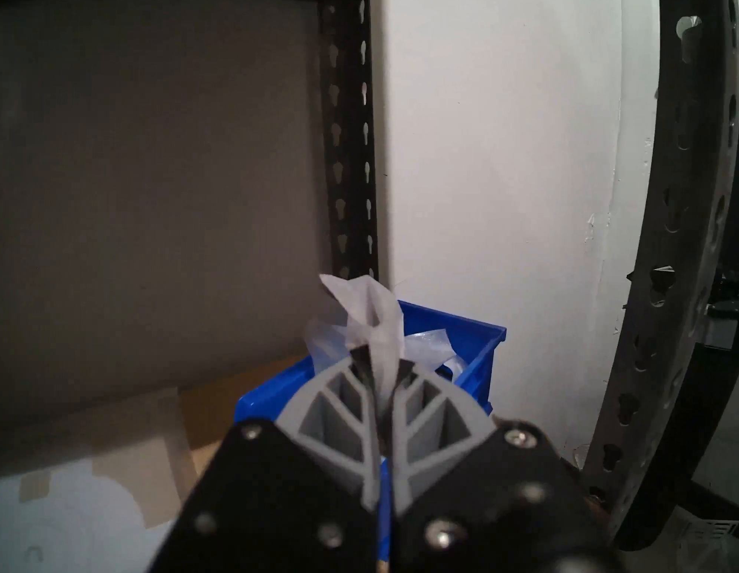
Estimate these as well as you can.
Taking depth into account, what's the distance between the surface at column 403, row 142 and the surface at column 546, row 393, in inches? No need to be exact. 28
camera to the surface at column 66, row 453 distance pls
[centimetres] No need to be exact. 21
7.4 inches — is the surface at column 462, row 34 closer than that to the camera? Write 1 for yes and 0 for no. 0
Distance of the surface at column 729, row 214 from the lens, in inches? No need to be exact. 21
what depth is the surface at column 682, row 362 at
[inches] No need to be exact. 6
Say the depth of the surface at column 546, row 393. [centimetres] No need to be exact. 83
